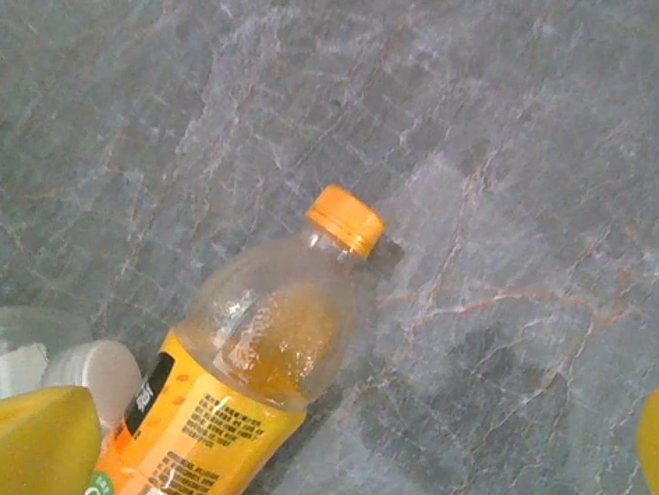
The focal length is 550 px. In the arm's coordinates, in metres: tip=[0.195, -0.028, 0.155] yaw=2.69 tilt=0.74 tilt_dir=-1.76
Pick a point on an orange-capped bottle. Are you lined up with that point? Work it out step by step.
Orange-capped bottle: at (250, 353)
Where the gripper would land if it went straight down: (447, 376)
Offset right in the image ~ -0.061 m
Offset up in the image ~ 0.009 m
Image right, in the arm's axes = (cos(yaw), sin(yaw)) = (cos(2.69), sin(2.69)) = (-0.900, 0.436)
Image up, in the arm's axes = (-sin(yaw), cos(yaw)) = (-0.436, -0.900)
Move = offset right * image right + offset up * image up = -0.061 * (-0.900, 0.436) + 0.009 * (-0.436, -0.900) = (0.051, -0.035) m
Target = tip + move = (0.195, -0.028) + (0.051, -0.035) = (0.246, -0.063) m
Distance to move = sqrt(0.051**2 + (-0.035)**2) = 0.062 m
Lined up (within 0.02 m)? 0.062 >= 0.02, so no
